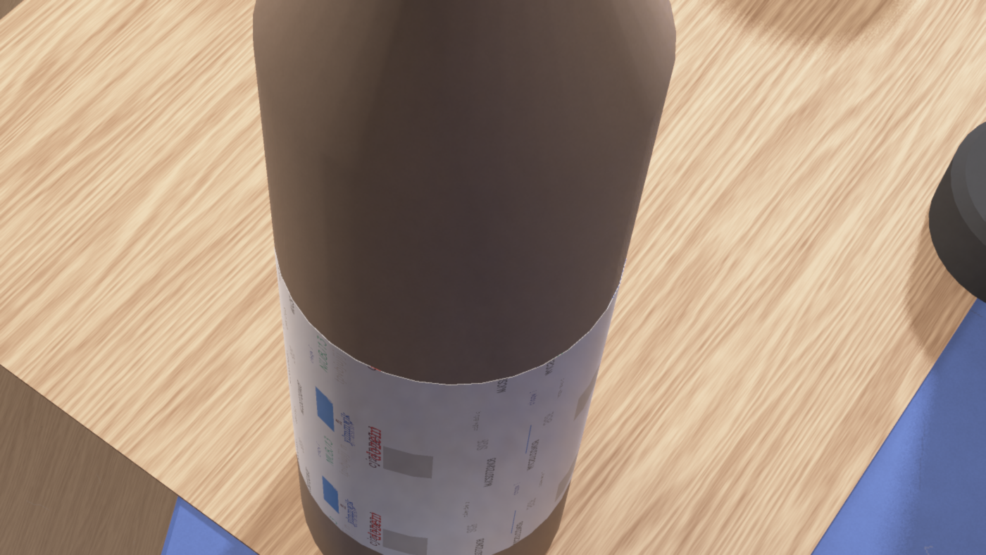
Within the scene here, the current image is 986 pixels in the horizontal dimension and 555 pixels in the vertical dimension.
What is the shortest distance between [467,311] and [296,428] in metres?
0.131

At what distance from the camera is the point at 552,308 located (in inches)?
13.98

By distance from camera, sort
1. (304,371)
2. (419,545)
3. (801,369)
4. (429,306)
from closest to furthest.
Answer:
1. (429,306)
2. (304,371)
3. (419,545)
4. (801,369)

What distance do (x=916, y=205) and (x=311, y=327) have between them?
30.1 centimetres

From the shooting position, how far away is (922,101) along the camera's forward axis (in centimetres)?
62.6

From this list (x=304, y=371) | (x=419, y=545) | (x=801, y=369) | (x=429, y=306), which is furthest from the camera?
(x=801, y=369)

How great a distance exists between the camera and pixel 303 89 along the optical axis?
310mm

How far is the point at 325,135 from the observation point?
1.015ft

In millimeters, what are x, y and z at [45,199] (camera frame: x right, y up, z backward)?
(-162, 28, -577)

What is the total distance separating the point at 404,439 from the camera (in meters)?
0.402

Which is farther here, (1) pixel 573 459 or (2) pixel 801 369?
(2) pixel 801 369

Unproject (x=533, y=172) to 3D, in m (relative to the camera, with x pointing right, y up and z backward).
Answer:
(0.008, 0.020, -0.307)

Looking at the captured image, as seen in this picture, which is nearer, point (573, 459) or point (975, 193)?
point (573, 459)

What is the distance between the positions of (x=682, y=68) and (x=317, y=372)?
27.8 centimetres

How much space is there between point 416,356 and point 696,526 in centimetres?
19.4

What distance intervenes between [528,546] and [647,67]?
21.3 centimetres

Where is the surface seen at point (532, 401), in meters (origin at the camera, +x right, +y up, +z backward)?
(0.010, -0.030, -0.393)

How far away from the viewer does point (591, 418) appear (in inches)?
21.44

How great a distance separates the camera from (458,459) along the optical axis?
1.344ft

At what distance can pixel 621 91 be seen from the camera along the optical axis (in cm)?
31.1

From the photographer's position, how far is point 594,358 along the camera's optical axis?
40.7cm

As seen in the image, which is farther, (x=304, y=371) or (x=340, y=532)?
(x=340, y=532)

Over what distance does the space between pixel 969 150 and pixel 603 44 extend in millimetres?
306
